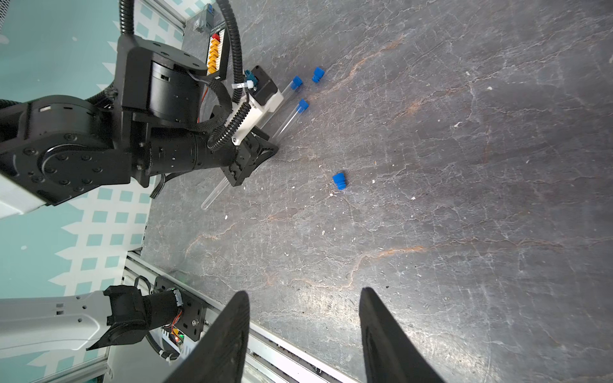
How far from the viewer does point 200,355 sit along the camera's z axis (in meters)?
0.064

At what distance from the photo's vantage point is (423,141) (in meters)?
0.272

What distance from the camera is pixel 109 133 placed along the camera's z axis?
0.219 meters

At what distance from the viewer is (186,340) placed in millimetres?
445

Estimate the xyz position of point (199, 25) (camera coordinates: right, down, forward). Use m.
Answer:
(-0.290, -0.423, 0.607)

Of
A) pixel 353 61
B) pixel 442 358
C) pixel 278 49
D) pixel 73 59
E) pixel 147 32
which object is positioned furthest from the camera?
pixel 147 32

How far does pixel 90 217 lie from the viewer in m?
0.587

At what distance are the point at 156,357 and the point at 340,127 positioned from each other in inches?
24.75

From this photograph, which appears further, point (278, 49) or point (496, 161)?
point (278, 49)

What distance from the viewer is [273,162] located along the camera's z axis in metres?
0.401

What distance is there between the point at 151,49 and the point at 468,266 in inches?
14.57

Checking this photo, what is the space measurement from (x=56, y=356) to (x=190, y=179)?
53.8 centimetres

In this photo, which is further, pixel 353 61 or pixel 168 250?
pixel 168 250

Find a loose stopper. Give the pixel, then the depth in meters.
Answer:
(338, 180), 0.314 meters

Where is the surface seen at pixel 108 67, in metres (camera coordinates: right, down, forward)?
(-0.546, -0.310, 0.604)

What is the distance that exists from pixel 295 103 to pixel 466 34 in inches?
10.08

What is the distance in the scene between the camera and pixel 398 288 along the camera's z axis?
26.0 centimetres

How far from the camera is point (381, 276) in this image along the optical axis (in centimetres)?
27.2
